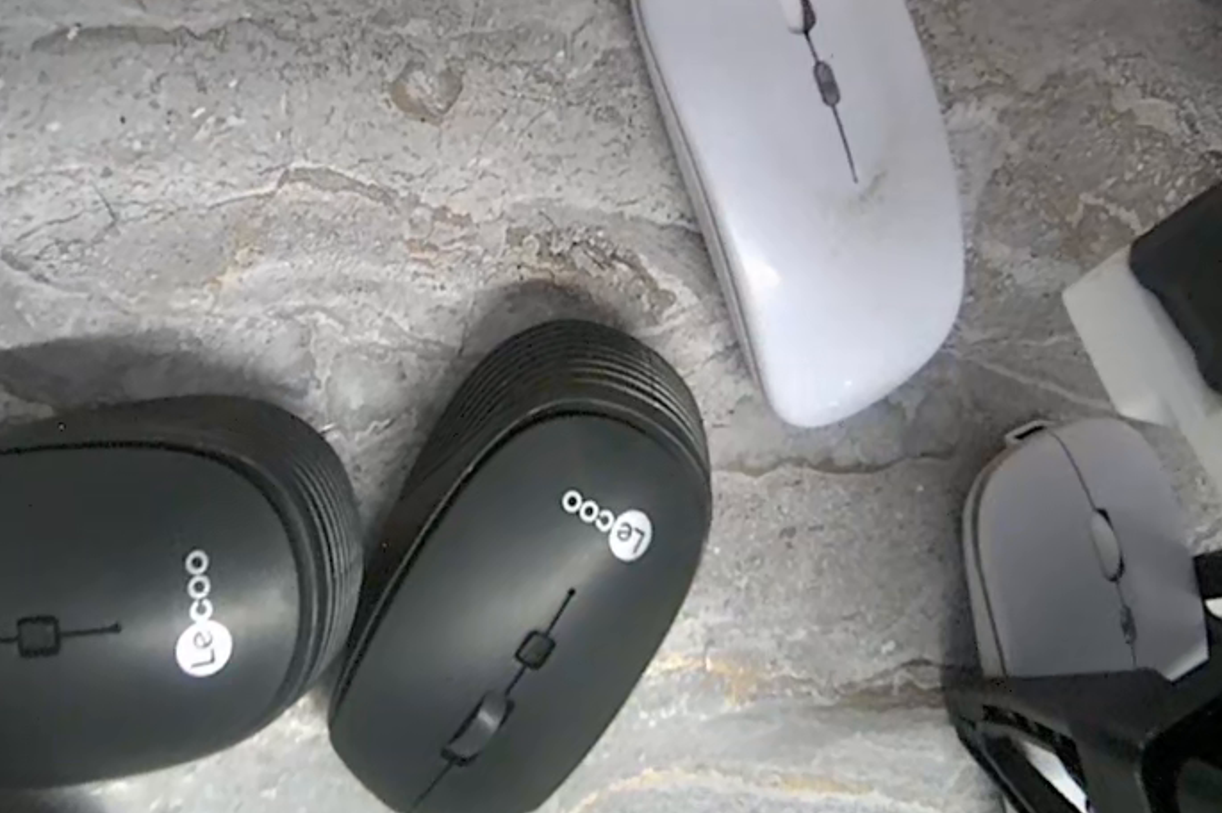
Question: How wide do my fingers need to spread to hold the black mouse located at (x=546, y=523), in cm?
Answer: 5.7 cm

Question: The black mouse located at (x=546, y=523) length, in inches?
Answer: 3.8 in

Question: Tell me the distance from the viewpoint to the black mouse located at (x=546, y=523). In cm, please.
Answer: 22.1 cm

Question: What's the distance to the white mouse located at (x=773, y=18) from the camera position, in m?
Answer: 0.234 m

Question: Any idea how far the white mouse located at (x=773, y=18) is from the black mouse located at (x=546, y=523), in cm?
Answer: 10.2 cm

